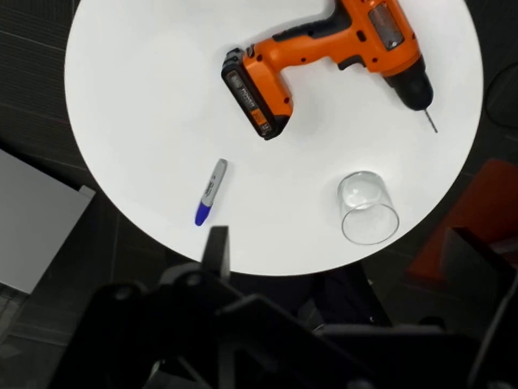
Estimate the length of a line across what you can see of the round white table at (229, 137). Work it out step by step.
True size ~ 60.9 cm
Edge pixels: (75, 137), (474, 137)
Size in the image = 474 - 75 = 399 px
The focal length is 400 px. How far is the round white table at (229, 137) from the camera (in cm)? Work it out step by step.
Distance from the camera = focal length * true size / size in the image = 400 * 60.9 / 399 = 61.1 cm
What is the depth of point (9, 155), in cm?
141.0
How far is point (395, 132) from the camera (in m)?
0.59
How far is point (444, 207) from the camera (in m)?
1.66
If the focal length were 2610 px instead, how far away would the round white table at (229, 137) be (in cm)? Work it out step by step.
Distance from the camera = focal length * true size / size in the image = 2610 * 60.9 / 399 = 398.4 cm
